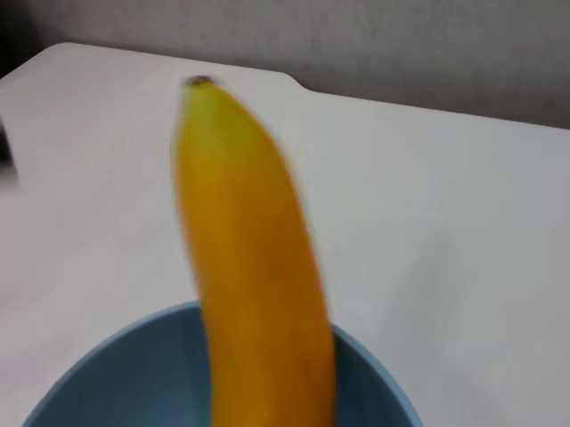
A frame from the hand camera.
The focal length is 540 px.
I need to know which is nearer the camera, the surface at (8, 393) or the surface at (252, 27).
the surface at (8, 393)
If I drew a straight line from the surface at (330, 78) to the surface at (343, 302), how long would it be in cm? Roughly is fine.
around 29 centimetres
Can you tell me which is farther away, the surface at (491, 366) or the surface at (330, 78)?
the surface at (330, 78)
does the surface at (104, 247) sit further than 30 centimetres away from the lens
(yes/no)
yes
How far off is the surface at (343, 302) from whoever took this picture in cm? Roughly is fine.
around 34 centimetres
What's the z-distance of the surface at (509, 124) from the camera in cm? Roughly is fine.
around 44 centimetres
